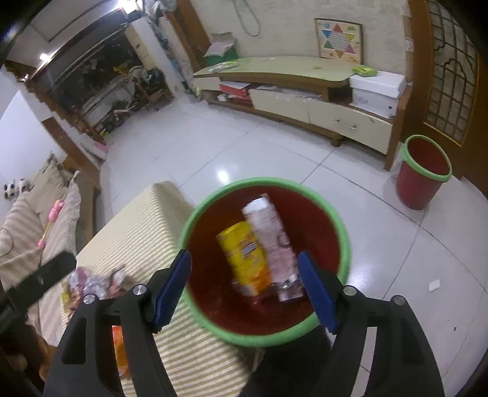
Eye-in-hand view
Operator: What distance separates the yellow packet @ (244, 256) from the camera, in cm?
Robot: The estimated depth of the yellow packet @ (244, 256) from the camera is 31.8 centimetres.
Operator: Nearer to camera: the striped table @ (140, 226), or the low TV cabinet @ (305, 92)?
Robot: Between the striped table @ (140, 226) and the low TV cabinet @ (305, 92), the one more in the foreground is the striped table.
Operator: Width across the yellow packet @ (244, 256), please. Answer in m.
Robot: A grasp on the yellow packet @ (244, 256) requires a jaw opening of about 0.066 metres.
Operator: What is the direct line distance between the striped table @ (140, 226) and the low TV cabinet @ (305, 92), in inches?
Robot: The striped table @ (140, 226) and the low TV cabinet @ (305, 92) sit about 38.9 inches from each other.
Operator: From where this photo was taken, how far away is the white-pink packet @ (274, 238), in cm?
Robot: From the viewpoint of this photo, the white-pink packet @ (274, 238) is 31.1 centimetres away.
